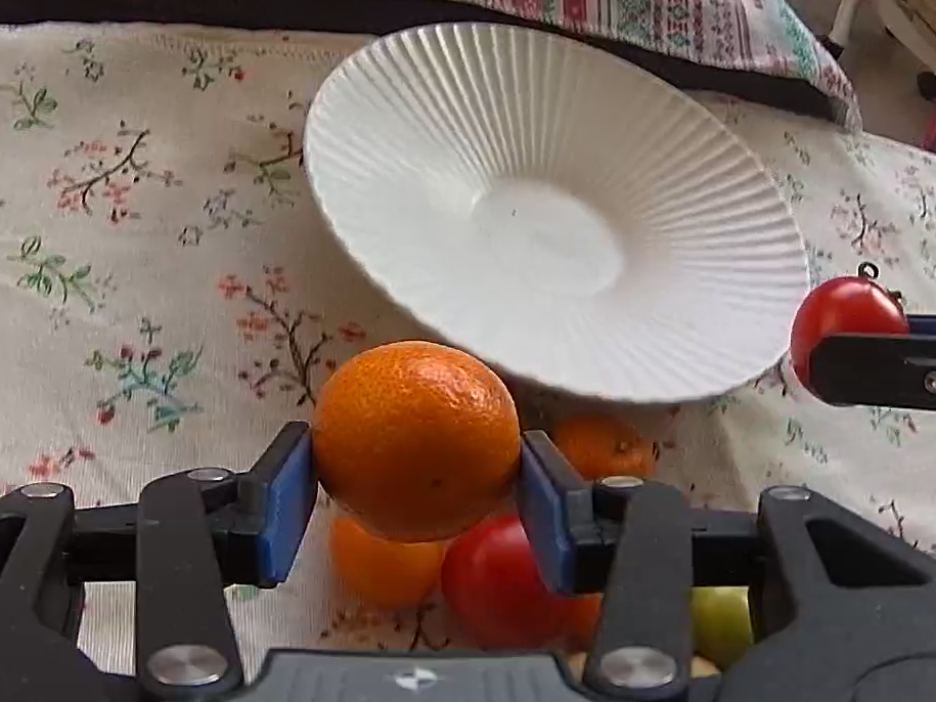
> The big orange at (416, 438) — how wide is it in reality? (Unit: meters)
0.038
> Which of the white ribbed plate at (525, 189) and the floral cloth at (30, 254) is at the front, depth-wise?
floral cloth
